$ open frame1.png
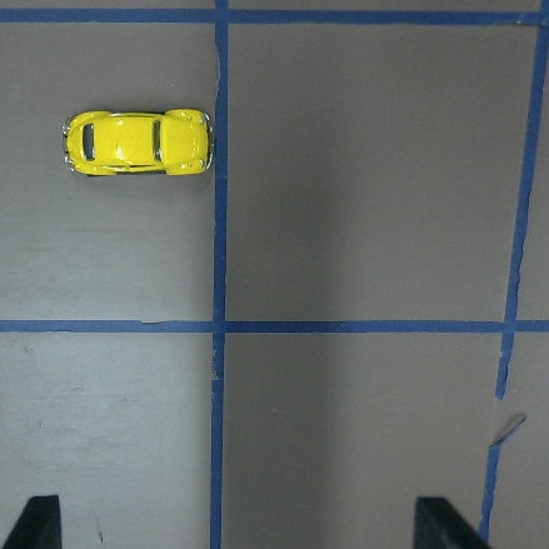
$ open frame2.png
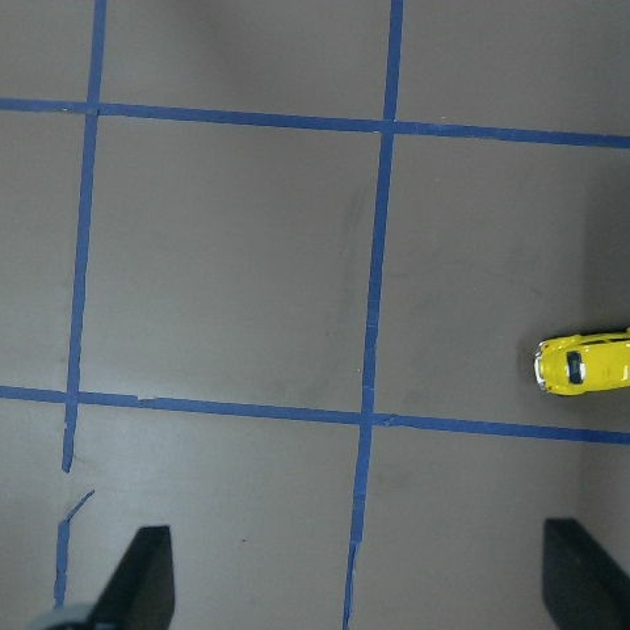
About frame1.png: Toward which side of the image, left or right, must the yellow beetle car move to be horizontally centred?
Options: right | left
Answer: right
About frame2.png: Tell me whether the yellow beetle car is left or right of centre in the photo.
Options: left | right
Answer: right
